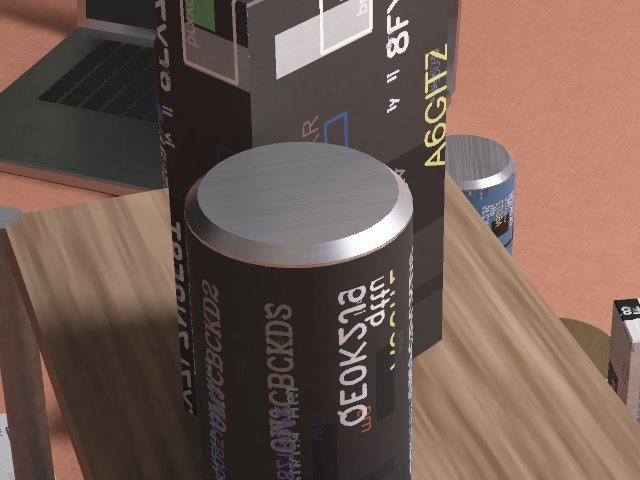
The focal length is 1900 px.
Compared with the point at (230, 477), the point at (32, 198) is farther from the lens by 0.82 m.
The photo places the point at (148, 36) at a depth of 1.58 m.
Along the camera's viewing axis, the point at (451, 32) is 1.47 m out.
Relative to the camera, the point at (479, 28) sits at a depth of 1.61 m.
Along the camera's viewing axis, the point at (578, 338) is 1.16 m out.
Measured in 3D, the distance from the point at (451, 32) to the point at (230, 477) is 0.94 m.
